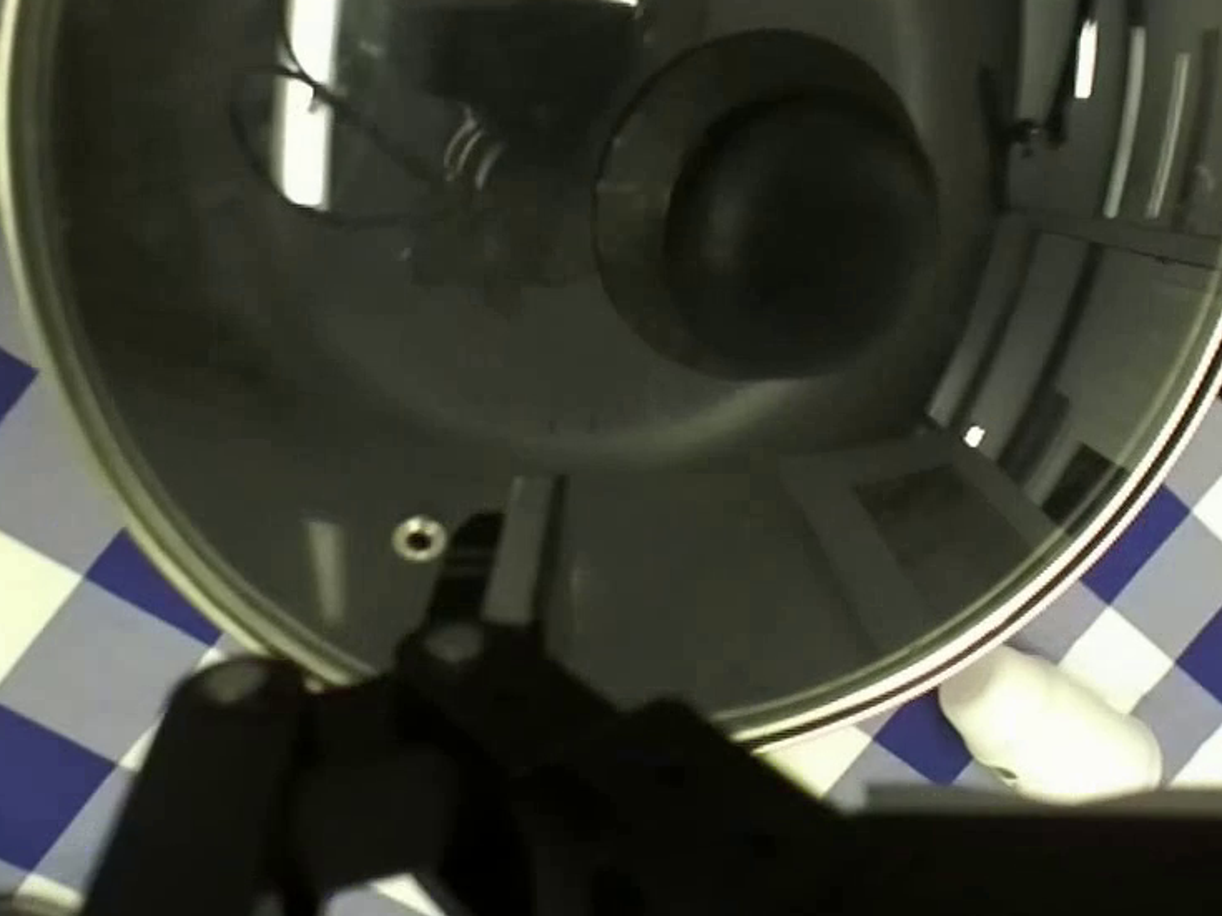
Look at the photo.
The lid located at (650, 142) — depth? approx. 19.2 cm
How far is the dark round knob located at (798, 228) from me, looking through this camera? approx. 18.6 cm
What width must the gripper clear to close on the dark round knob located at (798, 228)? approx. 4.2 cm
